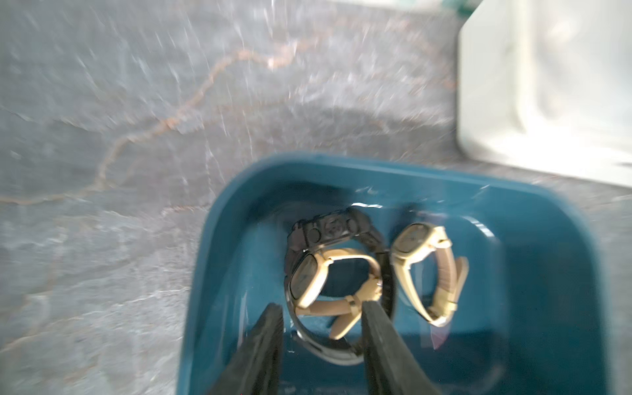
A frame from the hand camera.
### Point to the black watch.
(332, 228)

### If I'm looking through this camera, how far away is pixel (91, 145)? Measure in cm. Number only.
16.7

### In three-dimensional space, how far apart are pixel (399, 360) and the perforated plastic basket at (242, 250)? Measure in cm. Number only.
no perforated plastic basket in this image

### Point to a tan watch, then give the depth in cm.
(307, 280), 14.2 centimetres

